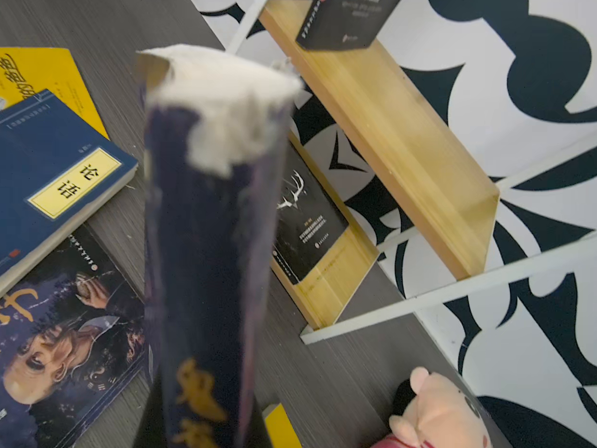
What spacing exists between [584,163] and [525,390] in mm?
349

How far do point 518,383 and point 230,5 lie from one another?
0.782m

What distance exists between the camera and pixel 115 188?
29.8 centimetres

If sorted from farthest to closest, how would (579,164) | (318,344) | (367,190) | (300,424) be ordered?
(367,190)
(579,164)
(318,344)
(300,424)

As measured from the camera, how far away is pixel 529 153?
1.665 ft

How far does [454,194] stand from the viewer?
0.356m

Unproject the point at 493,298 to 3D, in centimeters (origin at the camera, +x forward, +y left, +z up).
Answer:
(60.4, -28.8, -10.6)

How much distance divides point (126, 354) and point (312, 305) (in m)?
0.221

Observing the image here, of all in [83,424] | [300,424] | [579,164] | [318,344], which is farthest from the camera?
[579,164]

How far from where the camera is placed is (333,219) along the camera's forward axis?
48.5 cm

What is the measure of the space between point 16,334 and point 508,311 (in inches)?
25.73

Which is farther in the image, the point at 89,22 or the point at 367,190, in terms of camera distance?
the point at 367,190

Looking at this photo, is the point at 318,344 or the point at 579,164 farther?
the point at 579,164

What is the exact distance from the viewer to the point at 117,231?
0.314 metres

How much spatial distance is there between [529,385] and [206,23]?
31.12 inches

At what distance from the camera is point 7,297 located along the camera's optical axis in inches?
8.50

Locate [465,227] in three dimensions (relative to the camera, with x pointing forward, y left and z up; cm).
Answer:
(33.8, -14.1, -0.1)

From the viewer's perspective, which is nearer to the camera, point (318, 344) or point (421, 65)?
point (318, 344)

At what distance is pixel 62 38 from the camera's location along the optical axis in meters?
0.354

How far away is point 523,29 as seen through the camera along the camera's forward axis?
1.498 ft

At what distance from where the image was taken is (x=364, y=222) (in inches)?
25.31

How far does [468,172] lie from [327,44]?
21.2cm

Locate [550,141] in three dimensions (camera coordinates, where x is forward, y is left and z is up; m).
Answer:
(0.494, -0.302, 0.100)
